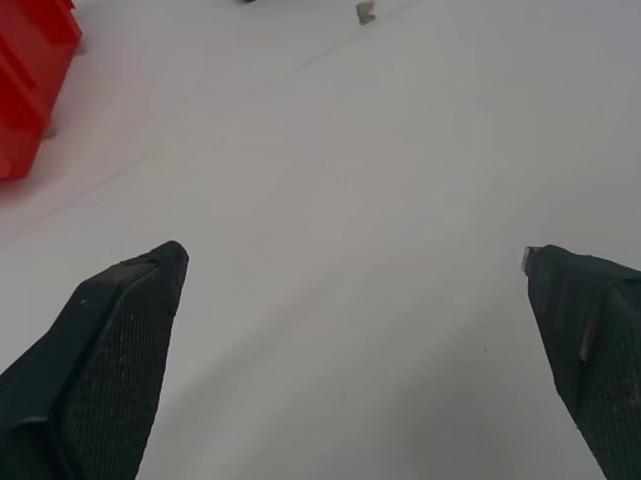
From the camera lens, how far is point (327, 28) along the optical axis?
313 millimetres

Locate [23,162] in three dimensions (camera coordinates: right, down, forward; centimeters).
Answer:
(-16.2, -4.2, 26.6)

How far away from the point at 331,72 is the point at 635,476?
0.256m

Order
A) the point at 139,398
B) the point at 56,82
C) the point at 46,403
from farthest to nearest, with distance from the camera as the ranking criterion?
the point at 56,82, the point at 139,398, the point at 46,403

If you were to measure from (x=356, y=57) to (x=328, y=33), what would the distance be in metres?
0.033

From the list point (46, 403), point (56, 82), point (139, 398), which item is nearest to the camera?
point (46, 403)

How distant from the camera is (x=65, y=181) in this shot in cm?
26.6

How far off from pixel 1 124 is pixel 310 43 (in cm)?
17.9

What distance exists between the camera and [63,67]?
0.322 m

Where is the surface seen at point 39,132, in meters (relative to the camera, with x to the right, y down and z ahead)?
(-0.163, -0.063, 0.284)

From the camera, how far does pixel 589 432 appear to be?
0.079 meters

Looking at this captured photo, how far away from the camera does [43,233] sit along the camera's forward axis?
247mm

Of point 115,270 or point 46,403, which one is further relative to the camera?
point 115,270

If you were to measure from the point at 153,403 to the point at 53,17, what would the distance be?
1.045 feet

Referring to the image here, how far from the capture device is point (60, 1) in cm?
30.9

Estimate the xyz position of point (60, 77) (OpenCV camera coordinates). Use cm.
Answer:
(-17.0, -10.6, 31.7)

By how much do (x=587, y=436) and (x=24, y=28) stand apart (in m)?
0.328

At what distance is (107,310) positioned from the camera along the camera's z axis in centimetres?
6.9

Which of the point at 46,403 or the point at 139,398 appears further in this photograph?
the point at 139,398

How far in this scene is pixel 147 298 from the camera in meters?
0.081

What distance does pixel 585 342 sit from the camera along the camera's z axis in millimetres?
79

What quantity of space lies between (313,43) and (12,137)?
0.589ft
